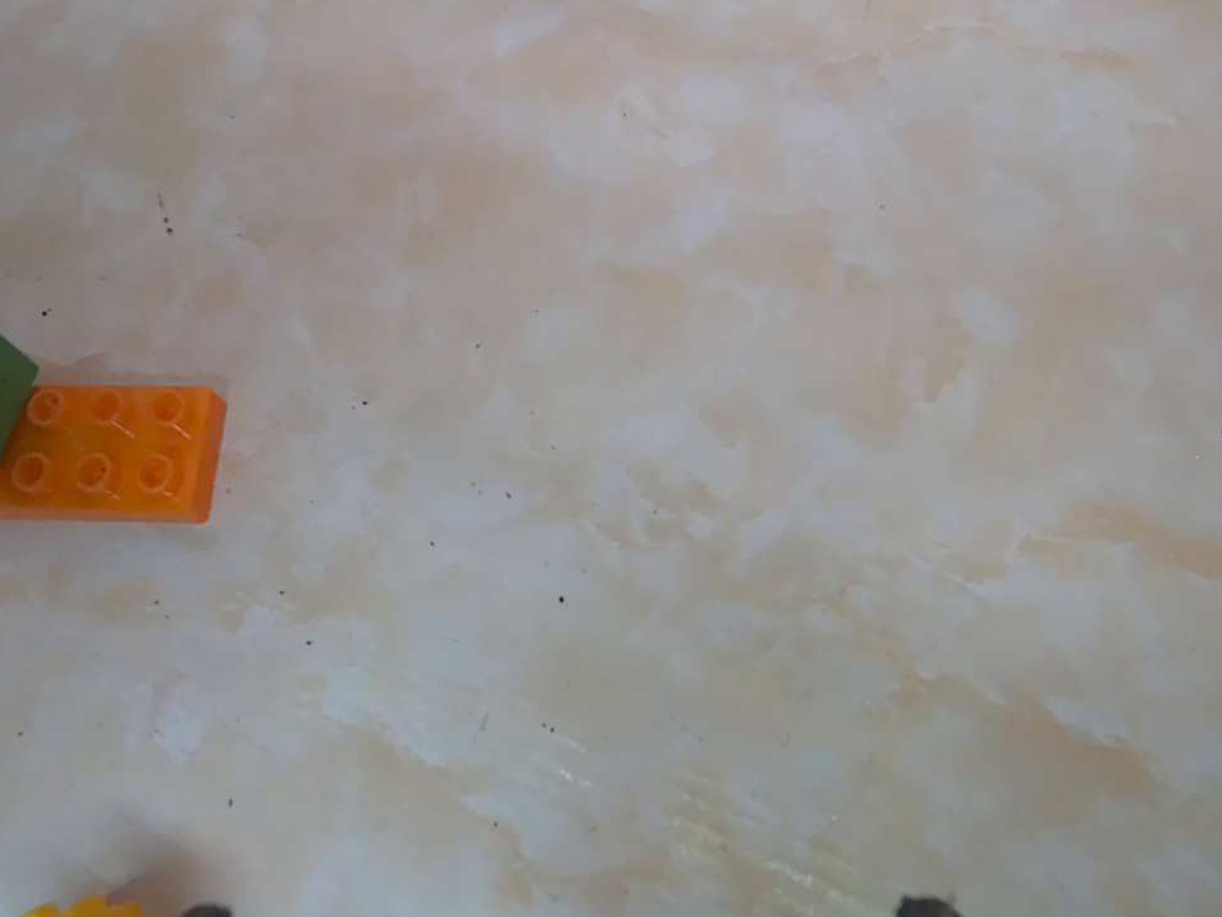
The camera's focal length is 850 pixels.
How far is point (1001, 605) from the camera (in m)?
0.198
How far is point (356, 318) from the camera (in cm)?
23.4
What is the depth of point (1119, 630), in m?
0.195
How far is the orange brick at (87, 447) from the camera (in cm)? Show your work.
Real span ≈ 3.2 cm
Edge pixels: (86, 521), (88, 387)
Span in the image = √((88 - 86)² + (521 - 387)²) = 134 px
Distance from the camera = focal length × real span / span in the image = 850 × 3.2 / 134 = 20.3 cm
